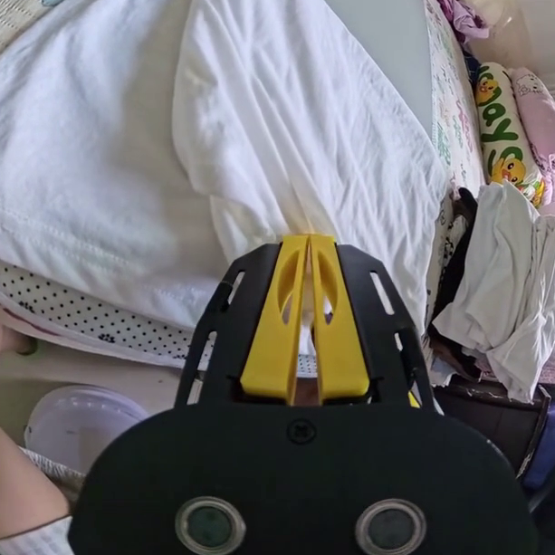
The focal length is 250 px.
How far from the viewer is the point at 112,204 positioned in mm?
152

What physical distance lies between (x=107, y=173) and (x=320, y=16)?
0.325 m

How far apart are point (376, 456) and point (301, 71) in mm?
316

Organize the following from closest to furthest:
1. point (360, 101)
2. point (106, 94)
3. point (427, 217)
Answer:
point (106, 94)
point (360, 101)
point (427, 217)

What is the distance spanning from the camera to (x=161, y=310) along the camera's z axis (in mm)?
190

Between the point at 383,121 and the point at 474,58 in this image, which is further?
the point at 474,58

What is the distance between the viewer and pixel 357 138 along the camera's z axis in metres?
0.294

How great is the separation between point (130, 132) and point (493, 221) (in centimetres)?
77.9

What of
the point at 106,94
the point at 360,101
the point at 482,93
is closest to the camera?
the point at 106,94

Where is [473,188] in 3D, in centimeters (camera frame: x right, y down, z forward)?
(86.1, -36.2, 85.9)

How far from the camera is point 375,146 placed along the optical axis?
317mm

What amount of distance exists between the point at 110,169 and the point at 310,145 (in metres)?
0.193

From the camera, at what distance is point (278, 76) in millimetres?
204

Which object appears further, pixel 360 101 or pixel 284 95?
pixel 360 101

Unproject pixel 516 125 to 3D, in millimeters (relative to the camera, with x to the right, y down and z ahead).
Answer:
(1592, -948, 990)

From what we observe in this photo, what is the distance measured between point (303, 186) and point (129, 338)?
20.4cm

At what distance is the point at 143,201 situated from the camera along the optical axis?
16.6cm

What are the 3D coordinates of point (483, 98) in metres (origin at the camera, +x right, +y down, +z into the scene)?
(1.543, -1.296, 1.175)

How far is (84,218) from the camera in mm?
142

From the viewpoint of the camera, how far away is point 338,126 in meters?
0.267

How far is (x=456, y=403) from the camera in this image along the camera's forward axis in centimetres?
109.0

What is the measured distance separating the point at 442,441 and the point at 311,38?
0.365 m

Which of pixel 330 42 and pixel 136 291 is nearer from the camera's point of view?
pixel 136 291
